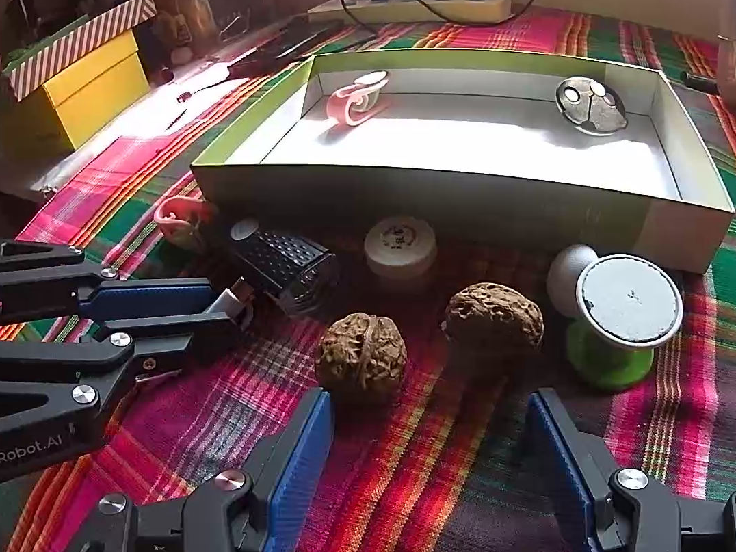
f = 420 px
Prompt: To get to the green-based disc stand at x=628, y=312, what vertical direction in the photo does the power strip at x=417, y=12 need to move in?
Response: Down.

Prompt: Given the white ball at x=570, y=268, is the white round cap at x=400, y=244 left or right of it in the image?
Response: Left.

Prompt: Where the green-based disc stand at x=628, y=312 is the reference, is the white round cap at x=400, y=244 right or left of it in the photo?
Response: Left.

Prompt: As seen in the frame, should the power strip at x=417, y=12 be carried up or down to reach the white ball at x=570, y=268?
Response: Down.

Prompt: Which direction, right or left, would a robot push the power strip at x=417, y=12 to get it to the green-based disc stand at x=628, y=312?
Response: Right.

